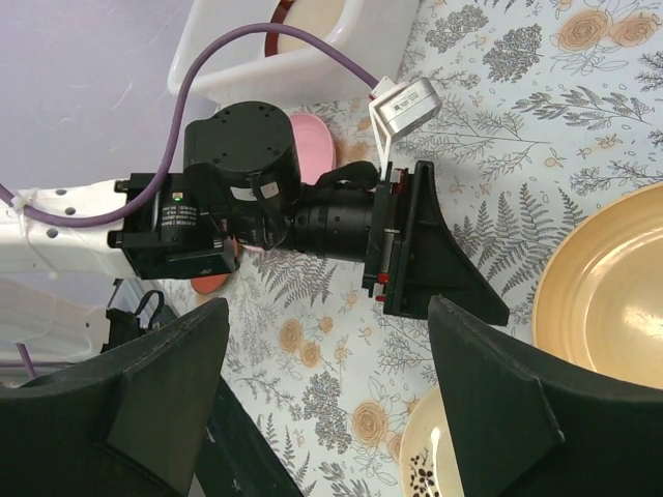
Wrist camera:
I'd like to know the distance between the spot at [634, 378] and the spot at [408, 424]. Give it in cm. 16.9 centimetres.
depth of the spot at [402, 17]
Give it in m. 0.471 metres.
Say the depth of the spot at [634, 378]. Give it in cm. 26.9 centimetres.
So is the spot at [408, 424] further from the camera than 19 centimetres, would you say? Yes.
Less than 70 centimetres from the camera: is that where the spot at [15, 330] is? Yes.
